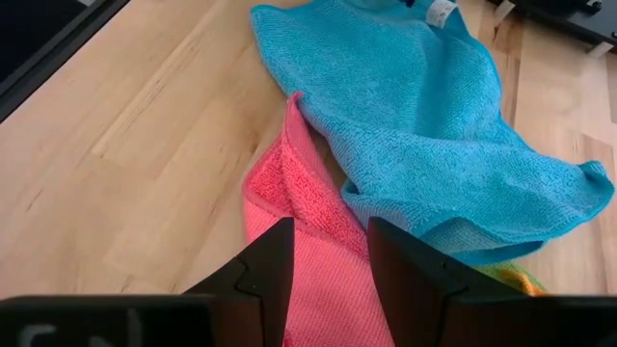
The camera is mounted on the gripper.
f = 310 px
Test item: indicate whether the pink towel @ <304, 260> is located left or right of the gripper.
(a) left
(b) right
a
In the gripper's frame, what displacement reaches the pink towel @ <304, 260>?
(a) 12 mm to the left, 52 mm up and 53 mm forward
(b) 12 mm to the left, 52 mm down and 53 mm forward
b
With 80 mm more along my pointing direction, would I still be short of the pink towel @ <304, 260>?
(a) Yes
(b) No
b
